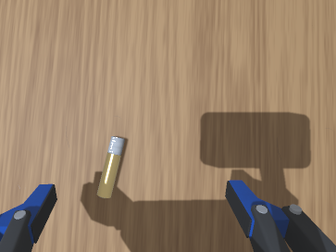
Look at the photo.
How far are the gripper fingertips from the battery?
0.046 m
